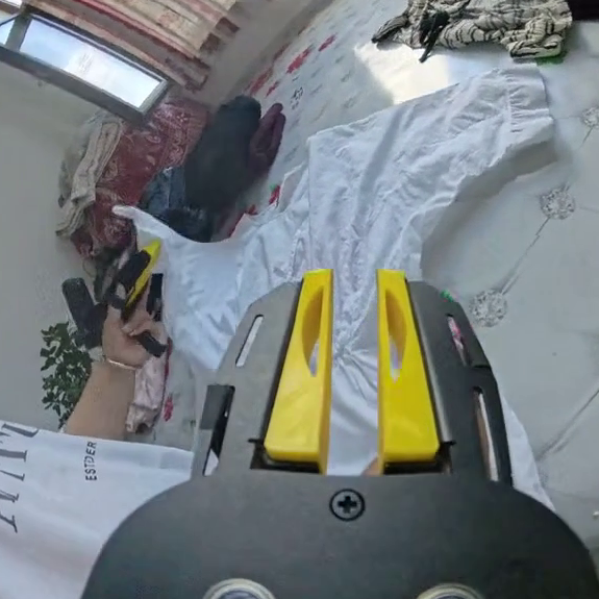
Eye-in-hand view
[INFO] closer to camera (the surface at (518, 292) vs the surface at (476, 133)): the surface at (518, 292)
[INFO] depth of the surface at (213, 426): 6.9 cm
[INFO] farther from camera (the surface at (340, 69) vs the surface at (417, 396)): the surface at (340, 69)
